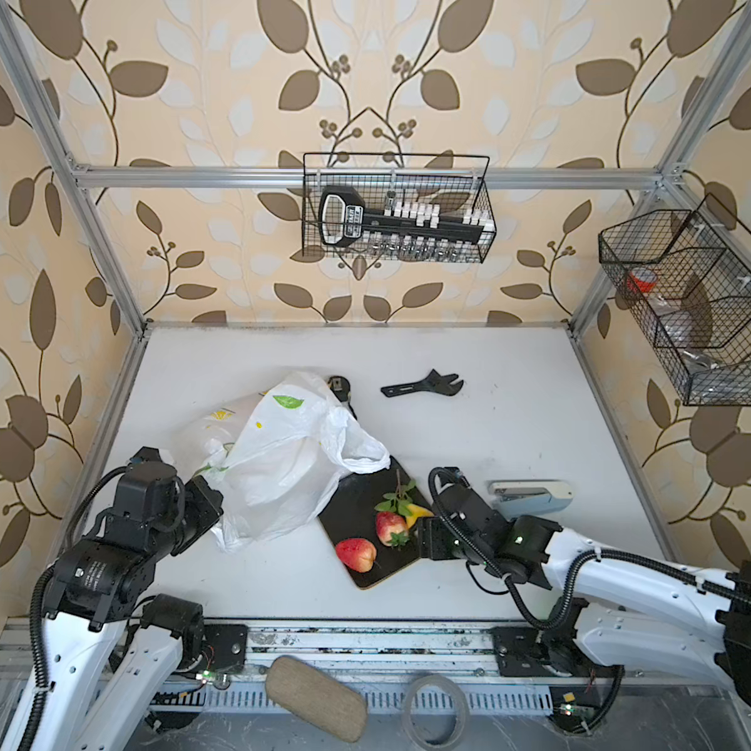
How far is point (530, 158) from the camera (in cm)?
91.9
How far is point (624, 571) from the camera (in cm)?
50.7
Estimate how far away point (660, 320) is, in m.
0.712
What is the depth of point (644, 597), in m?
0.488
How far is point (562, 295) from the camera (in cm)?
119.3
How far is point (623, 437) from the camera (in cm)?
106.7
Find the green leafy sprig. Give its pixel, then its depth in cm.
(399, 500), 85.8 cm
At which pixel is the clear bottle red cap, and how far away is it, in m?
(696, 362), 0.731 m
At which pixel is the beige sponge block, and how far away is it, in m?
(301, 688), 0.689 m
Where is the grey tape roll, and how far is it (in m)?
(459, 699), 0.722 m
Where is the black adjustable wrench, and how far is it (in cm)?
(448, 385), 109.5 cm
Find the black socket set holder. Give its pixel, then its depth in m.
(345, 216), 0.855 m
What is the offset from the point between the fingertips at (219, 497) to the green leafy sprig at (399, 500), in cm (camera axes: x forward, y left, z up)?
13.3, -30.3, -4.3
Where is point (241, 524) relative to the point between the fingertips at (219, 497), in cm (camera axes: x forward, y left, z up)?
5.4, -2.4, -6.0
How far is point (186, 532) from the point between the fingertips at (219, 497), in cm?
13.6
